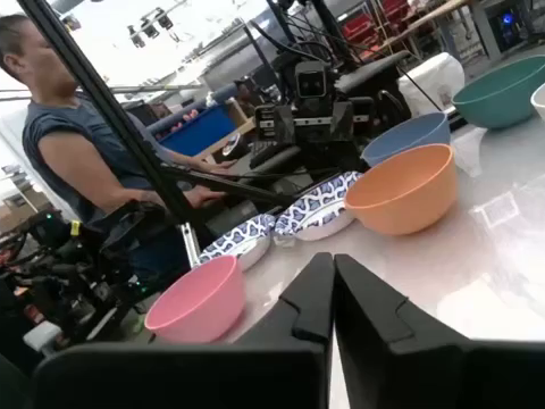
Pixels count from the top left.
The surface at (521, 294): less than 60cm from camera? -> Yep
